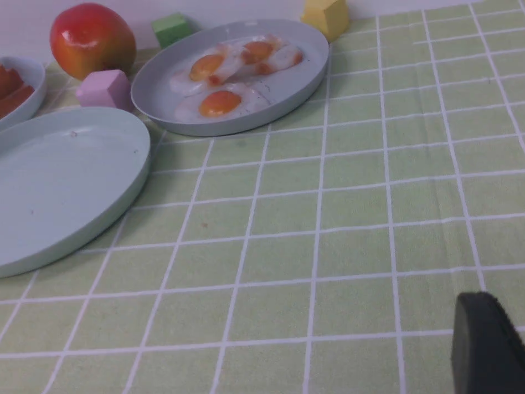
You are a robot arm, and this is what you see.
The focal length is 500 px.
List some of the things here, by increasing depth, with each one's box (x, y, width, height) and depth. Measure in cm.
- fried egg: [174, 83, 96, 40]; 44.7 cm
- pink cube: [76, 70, 57, 42]; 44.8 cm
- gray plate: [131, 19, 198, 117]; 45.7 cm
- red apple: [50, 3, 86, 77]; 47.8 cm
- fried egg: [169, 43, 79, 53]; 48.2 cm
- fried egg: [239, 34, 48, 31]; 50.7 cm
- green cube: [152, 13, 41, 35]; 52.2 cm

